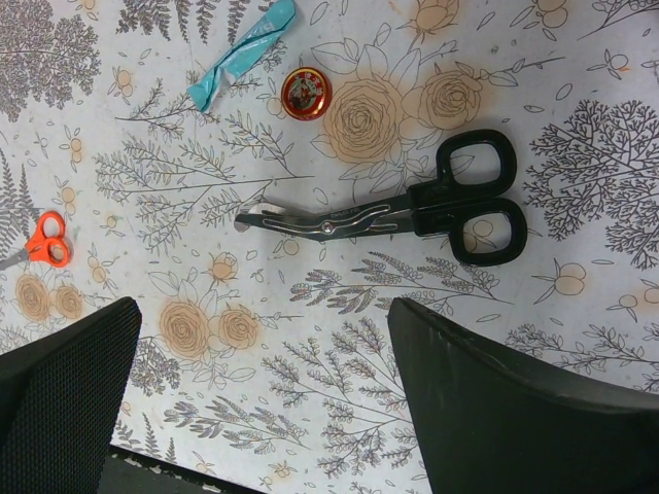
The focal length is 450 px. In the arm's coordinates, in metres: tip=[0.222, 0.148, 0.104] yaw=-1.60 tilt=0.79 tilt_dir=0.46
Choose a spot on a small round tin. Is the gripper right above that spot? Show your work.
Small round tin: pixel (306, 93)
Going straight down, the gripper lands at: (348, 252)
Gap right in the image ≈ -0.020 m
Gap up in the image ≈ 0.082 m
Image right, in the arm's axes = (cos(yaw), sin(yaw)) = (cos(-1.60), sin(-1.60)) = (-0.029, -1.000)
Image up, in the arm's axes = (-sin(yaw), cos(yaw)) = (1.000, -0.029)
Move = gap right × image right + gap up × image up = -0.020 × (-0.029, -1.000) + 0.082 × (1.000, -0.029) = (0.083, 0.018) m
Target = tip + move = (0.222, 0.148) + (0.083, 0.018) = (0.305, 0.166) m
Length of the move = √(0.083² + 0.018²) = 0.085 m
Lined up (within 0.02 m)? 0.085 ≥ 0.02, so no
